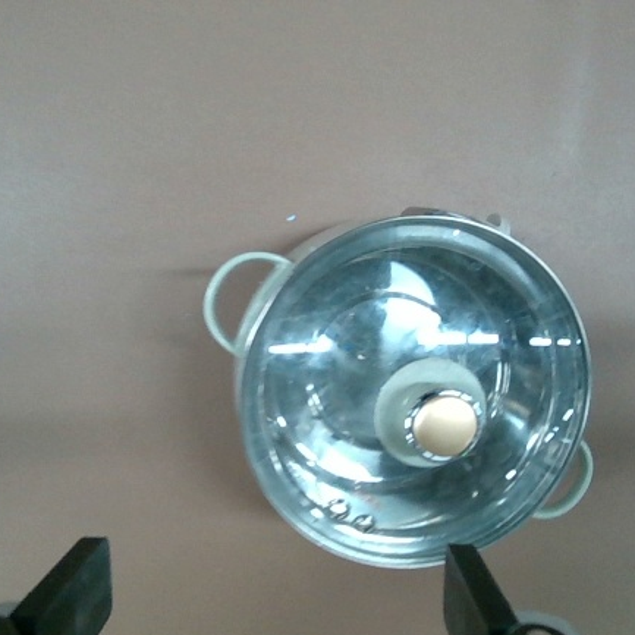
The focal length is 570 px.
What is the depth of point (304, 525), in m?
0.382
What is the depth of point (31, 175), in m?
0.456
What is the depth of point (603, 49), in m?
0.482
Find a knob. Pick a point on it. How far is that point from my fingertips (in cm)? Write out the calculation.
Where the fingertips would meet: pixel (278, 573), depth: about 16.4 cm
Knob: pixel (445, 426), depth: about 32.3 cm
Ahead = object depth - fingertip depth = 32.3 - 16.4 = 15.9 cm
Right of the fingertips: about 8.5 cm
Down from the fingertips: about -2.4 cm
Distance = sqrt(ahead^2 + right^2 + down^2) = sqrt(15.9^2 + 8.5^2 + (-2.4)^2) = 18.2 cm
